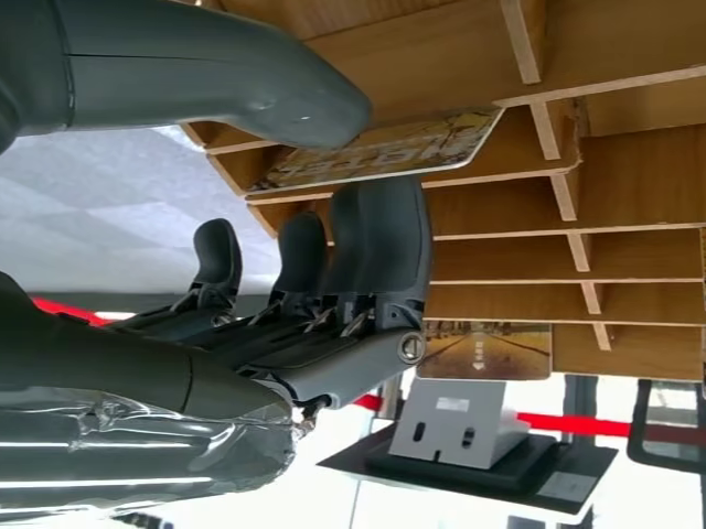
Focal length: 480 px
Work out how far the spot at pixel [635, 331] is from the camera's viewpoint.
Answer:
Approx. 19.2 cm
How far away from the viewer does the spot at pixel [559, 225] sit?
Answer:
Approx. 15.7 cm
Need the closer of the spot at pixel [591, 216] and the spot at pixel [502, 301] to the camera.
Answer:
The spot at pixel [591, 216]
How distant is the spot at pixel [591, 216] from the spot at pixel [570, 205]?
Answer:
Approx. 0.9 cm
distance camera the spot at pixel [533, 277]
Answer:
Approx. 17.5 cm
